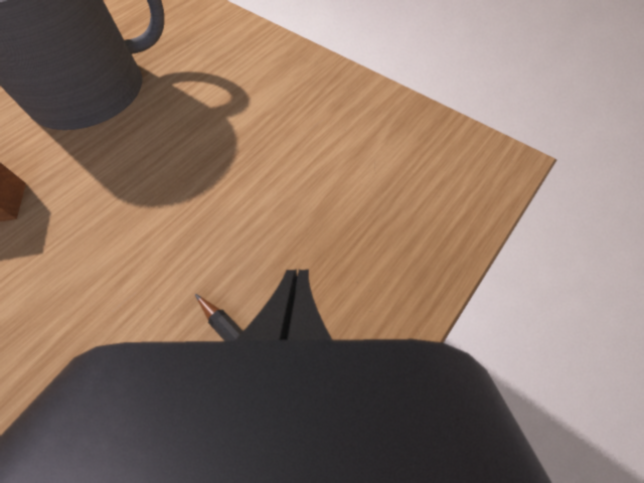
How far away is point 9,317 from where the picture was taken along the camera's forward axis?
0.192 meters

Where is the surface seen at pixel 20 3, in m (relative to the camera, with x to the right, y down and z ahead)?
(-0.162, -0.128, 0.188)

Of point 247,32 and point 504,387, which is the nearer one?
point 247,32

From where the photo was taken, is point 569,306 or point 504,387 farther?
point 569,306

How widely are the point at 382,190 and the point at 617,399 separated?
3.003 ft

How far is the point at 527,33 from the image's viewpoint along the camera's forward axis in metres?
1.404

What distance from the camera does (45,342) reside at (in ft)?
0.607

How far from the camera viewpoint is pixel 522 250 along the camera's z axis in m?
0.956

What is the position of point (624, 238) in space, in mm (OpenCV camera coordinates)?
(837, -7, 967)

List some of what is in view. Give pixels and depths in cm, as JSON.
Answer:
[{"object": "mug", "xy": [70, 59], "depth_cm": 22.1}]

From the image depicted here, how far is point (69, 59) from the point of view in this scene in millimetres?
220

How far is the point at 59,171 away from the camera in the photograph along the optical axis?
239 mm

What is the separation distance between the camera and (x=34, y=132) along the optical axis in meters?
0.257

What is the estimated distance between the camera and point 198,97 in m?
0.272

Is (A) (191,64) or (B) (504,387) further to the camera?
(B) (504,387)

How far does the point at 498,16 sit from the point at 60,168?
5.800 ft

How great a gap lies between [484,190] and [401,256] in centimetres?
7.5

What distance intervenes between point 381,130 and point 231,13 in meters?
0.195
